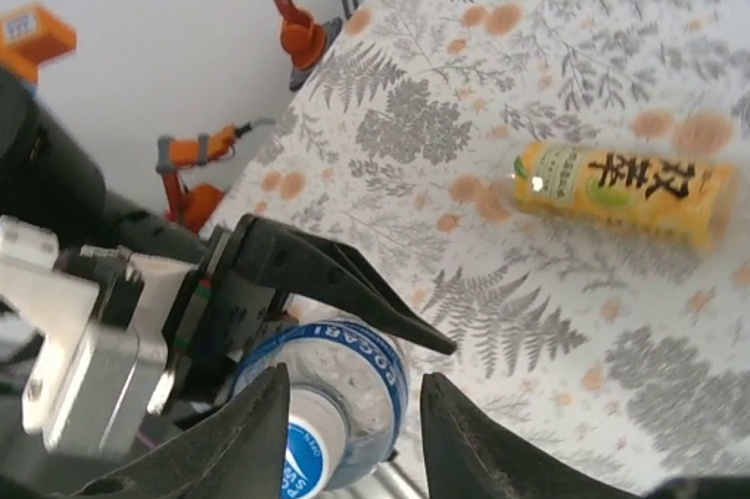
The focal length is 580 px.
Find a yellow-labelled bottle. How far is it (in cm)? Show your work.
Pixel: (624, 184)
Opposite edges: (636, 229), (647, 153)
Size in the image = √((647 - 636)² + (229 - 153)²) = 77 px
Actual size ≈ 5.7 cm
Distance = focal length · actual size / size in the image = 580 · 5.7 / 77 = 42.9 cm
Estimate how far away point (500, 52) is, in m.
0.614
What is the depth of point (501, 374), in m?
0.501
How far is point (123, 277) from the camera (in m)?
0.168
